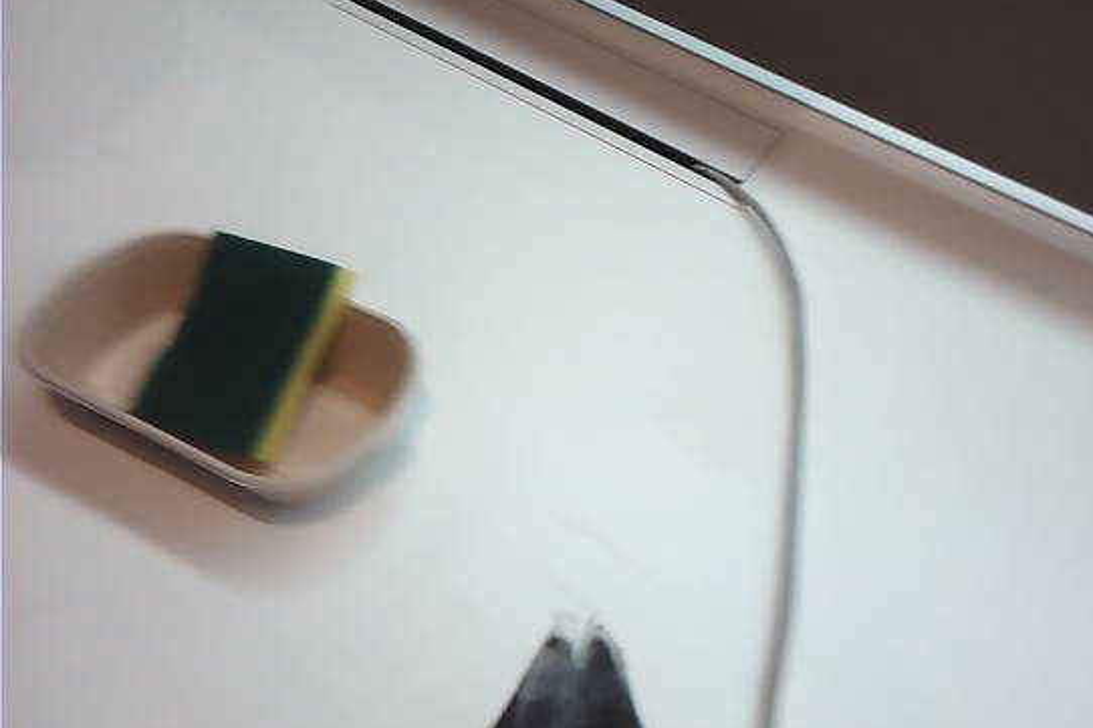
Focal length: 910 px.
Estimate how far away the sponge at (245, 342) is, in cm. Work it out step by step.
True size: about 10.0 cm
Edges: (201, 444), (286, 250)
Apparent size = sqrt((286 - 201)^2 + (444 - 250)^2) = 212 px
Depth = focal length * true size / apparent size = 910 * 10.0 / 212 = 42.9 cm
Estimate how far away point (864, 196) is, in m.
0.680
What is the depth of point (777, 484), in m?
0.501
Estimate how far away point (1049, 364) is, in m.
0.590
